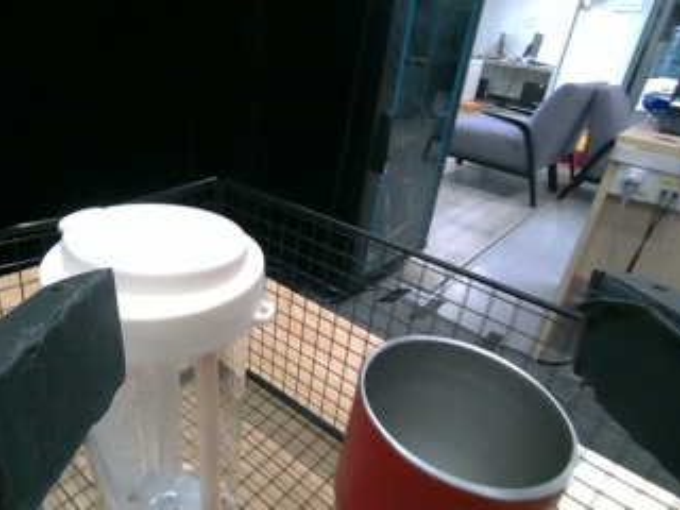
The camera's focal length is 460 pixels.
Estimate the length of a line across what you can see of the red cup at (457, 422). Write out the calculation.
Physical size ≈ 8.8 cm
Endpoints: (349, 422), (570, 422)
Size in pixels = 570 − 349 = 221 px
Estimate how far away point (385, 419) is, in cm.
22.7
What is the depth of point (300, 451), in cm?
32.2
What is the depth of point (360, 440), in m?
0.176
